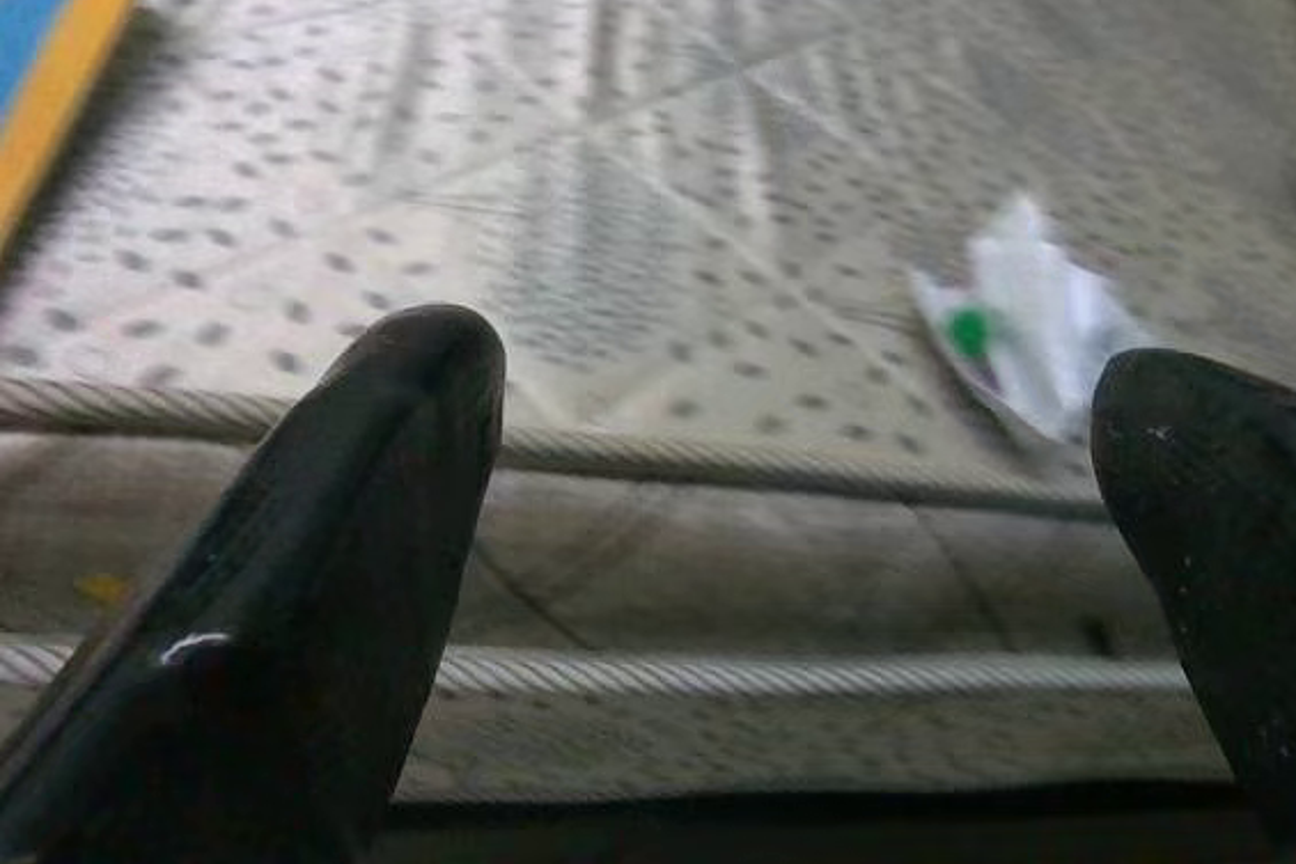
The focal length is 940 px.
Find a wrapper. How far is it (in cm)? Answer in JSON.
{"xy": [1021, 328], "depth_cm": 31.6}
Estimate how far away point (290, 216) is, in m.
0.287
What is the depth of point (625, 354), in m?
0.292
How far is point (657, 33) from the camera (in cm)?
42.7
